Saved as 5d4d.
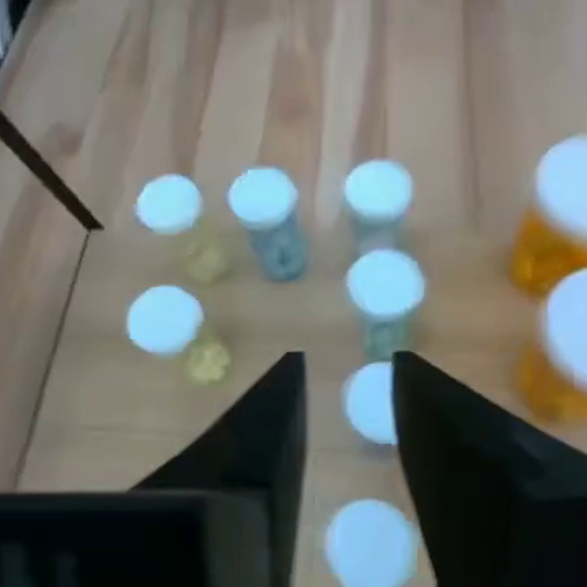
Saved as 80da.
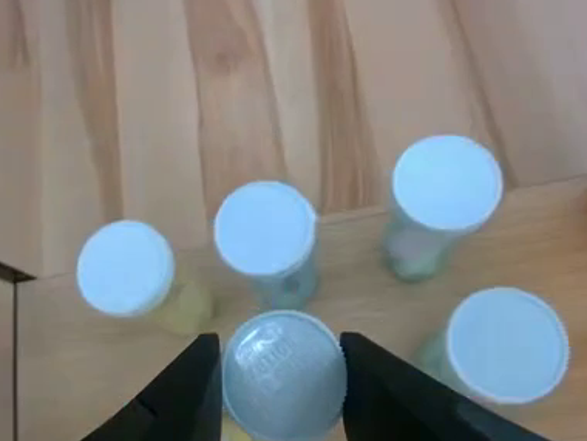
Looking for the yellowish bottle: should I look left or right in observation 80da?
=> Left
